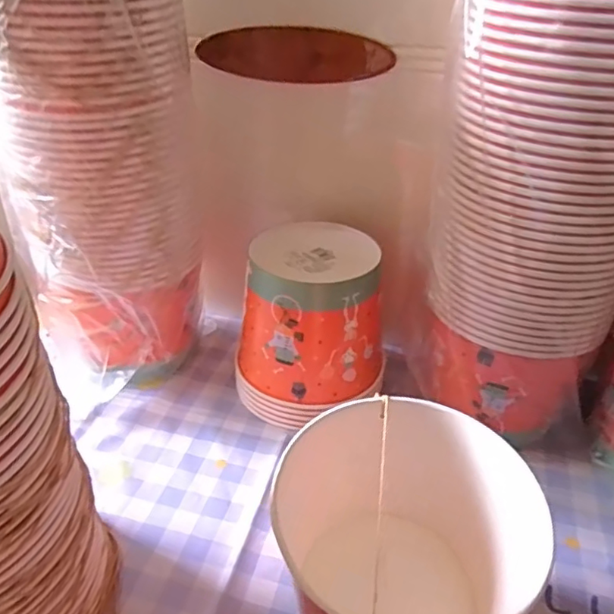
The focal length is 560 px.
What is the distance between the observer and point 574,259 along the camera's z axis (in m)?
0.426

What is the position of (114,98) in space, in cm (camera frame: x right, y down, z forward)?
(-15.2, -16.3, 44.3)

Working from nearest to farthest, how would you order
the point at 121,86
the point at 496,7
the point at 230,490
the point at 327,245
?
the point at 496,7, the point at 121,86, the point at 230,490, the point at 327,245

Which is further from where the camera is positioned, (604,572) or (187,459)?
(187,459)

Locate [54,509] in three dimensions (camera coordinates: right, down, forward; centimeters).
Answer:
(-15.4, 12.4, 33.7)

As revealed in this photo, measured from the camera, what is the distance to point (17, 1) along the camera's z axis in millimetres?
387

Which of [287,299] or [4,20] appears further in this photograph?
[287,299]

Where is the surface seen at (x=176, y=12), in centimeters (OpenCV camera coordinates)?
(-10.6, -23.9, 46.1)

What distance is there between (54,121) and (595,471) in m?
0.565

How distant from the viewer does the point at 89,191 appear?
1.511 feet

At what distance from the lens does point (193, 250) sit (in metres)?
0.567

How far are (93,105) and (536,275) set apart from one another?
0.368 m

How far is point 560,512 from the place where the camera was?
0.497 meters

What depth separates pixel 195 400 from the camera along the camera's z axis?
60.6 cm

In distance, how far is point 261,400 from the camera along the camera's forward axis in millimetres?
580

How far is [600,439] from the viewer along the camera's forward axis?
52.8 centimetres

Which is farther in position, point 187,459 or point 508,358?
point 187,459

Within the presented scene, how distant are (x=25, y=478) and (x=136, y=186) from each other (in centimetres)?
26.8

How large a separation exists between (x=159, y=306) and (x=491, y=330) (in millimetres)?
318

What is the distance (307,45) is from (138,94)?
7.12 inches

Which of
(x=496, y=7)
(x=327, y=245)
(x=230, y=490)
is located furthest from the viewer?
(x=327, y=245)

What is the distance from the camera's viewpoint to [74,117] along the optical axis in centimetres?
43.4
